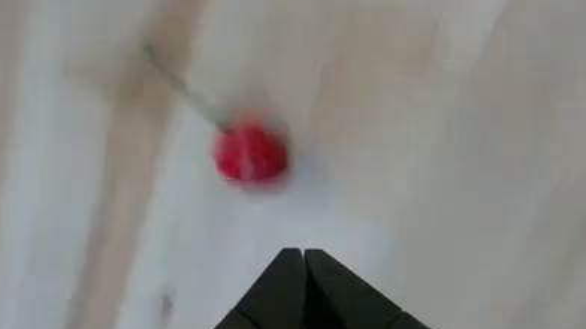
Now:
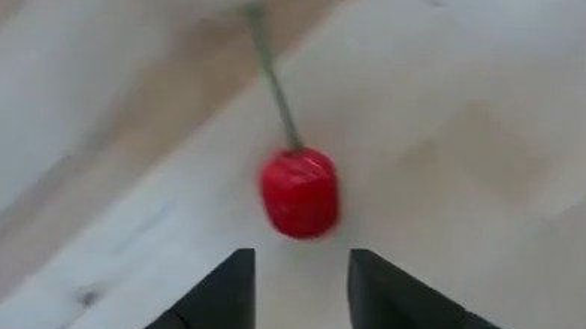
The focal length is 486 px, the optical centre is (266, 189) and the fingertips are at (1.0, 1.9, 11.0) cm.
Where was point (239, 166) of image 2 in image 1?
[204, 164]
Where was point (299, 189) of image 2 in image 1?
[246, 157]
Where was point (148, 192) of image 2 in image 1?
[161, 209]
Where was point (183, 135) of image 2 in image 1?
[155, 162]
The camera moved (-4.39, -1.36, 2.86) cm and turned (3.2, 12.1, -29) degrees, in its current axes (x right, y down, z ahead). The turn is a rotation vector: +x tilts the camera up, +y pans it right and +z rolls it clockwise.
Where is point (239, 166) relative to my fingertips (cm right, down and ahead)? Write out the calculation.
In image 1: (204, 164)
Lens distortion: small
Without the rotation = (204, 164) rotated by (-3.2, -12.1, 29) degrees = (114, 135)
Shift in x = 114 - 239 = -125 px
Pixels from centre = 114 - 266 = -152 px
Depth = (focal length * move right - pixels from centre * move ahead) / shift = (486 * (-4.39) - (-152) * 2.86) / (-125) = (-2133.54 - (-434.72)) / (-125) = -1698.82 / (-125) = 13.6 cm
Right of the camera = (x - centre x) * depth / focal length = (239 - 266) * 13.6 / 486 = -0.8 cm
Down from the camera = (y - centre y) * depth / focal length = (166 - 189) * 13.6 / 486 = -0.6 cm
Offset = (right, down, depth) - fingertips = (-0.8, -0.6, 13.6) - (1.0, 1.9, 11.0) = (-1.8, -2.5, 2.6) cm
Between the fingers? no
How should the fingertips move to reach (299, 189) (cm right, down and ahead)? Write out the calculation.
In image 1: (246, 157)
Lens distortion: small
Without the rotation = (246, 157) rotated by (-3.2, -12.1, 29) degrees = (157, 151)
Shift in x = 157 - 299 = -142 px
Pixels from centre = 157 - 266 = -109 px
Depth = (focal length * move right - pixels from centre * move ahead) / shift = (486 * (-4.39) - (-109) * 2.86) / (-142) = (-2133.54 - (-311.74)) / (-142) = -1821.8 / (-142) = 12.8 cm
Right of the camera = (x - centre x) * depth / focal length = (299 - 266) * 12.8 / 486 = 0.9 cm
Down from the camera = (y - centre y) * depth / focal length = (189 - 189) * 12.8 / 486 = 0.0 cm
Offset = (right, down, depth) - fingertips = (0.9, 0.0, 12.8) - (1.0, 1.9, 11.0) = (-0.1, -1.9, 1.8) cm
Between the fingers? no
